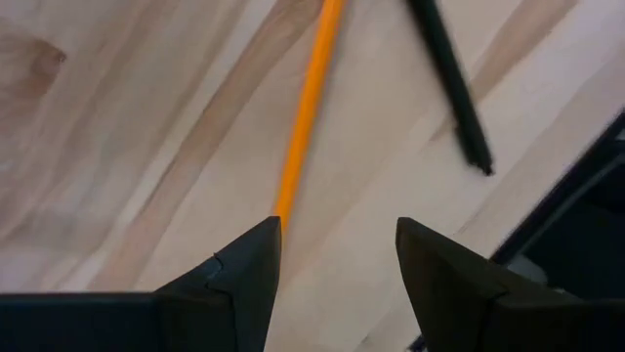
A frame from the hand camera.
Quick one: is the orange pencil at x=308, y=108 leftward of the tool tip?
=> yes
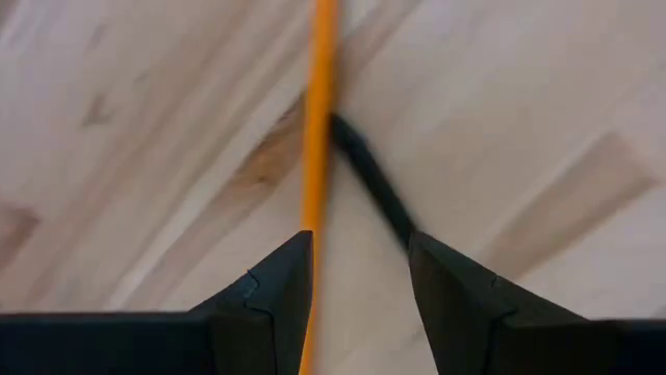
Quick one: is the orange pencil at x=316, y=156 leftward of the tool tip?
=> yes
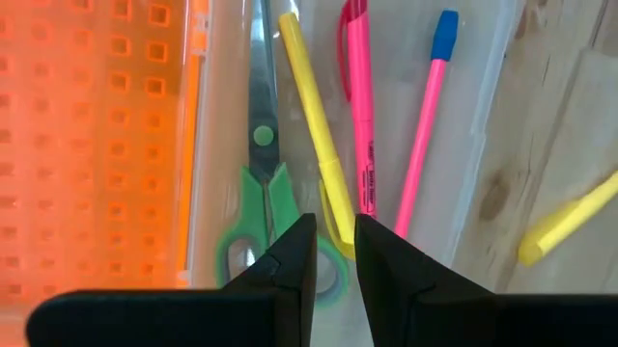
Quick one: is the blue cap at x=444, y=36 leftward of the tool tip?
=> no
